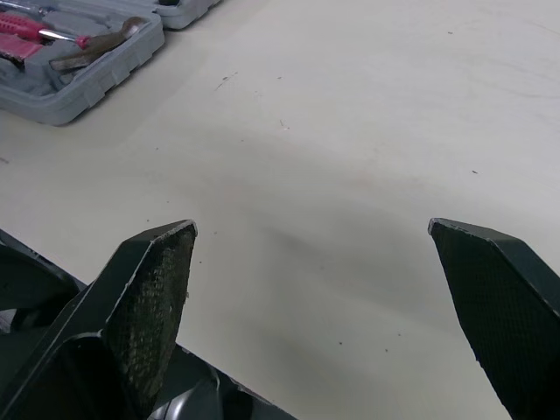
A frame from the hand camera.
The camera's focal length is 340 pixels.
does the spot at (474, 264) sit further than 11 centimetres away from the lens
no
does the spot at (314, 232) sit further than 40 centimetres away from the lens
no
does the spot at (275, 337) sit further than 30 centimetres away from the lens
no
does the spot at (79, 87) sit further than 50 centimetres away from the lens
no
